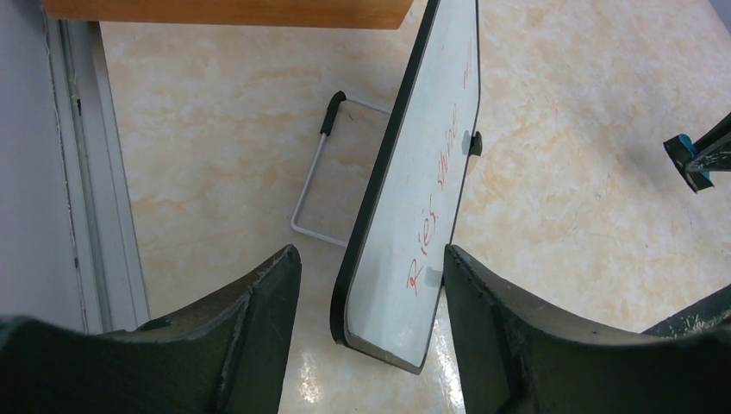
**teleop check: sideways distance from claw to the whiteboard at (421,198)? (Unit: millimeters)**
right by 29

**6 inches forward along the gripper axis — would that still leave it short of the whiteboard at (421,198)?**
No

